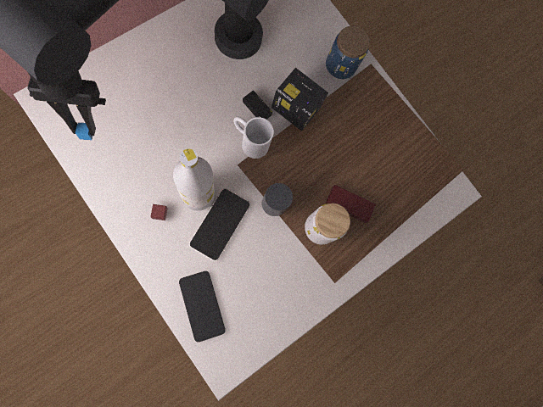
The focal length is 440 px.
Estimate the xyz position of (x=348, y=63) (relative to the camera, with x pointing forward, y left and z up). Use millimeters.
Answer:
(1046, -183, 333)

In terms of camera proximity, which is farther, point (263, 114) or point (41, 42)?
point (263, 114)

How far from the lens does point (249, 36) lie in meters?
1.06

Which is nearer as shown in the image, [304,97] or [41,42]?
[41,42]

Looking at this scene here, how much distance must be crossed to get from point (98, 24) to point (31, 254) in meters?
1.01

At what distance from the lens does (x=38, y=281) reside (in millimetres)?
1630

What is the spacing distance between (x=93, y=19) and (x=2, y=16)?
0.11 m

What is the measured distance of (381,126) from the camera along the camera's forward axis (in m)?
1.11

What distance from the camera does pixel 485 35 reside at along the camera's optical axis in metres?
2.05

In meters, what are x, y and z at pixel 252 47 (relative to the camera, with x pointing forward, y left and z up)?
(1.082, 0.046, 0.384)

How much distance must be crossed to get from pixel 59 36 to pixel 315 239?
0.65 meters

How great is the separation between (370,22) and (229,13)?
1218 mm

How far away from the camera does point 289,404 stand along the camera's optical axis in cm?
164.5

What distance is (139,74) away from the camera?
1073 millimetres

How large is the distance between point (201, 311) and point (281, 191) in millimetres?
320

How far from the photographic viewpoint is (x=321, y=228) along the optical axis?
0.92m

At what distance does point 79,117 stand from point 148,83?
0.589ft

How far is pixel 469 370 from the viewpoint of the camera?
1744mm

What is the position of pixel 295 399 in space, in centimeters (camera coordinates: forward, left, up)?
(165.1, -9.1, -73.6)

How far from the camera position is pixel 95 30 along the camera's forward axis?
3.334ft
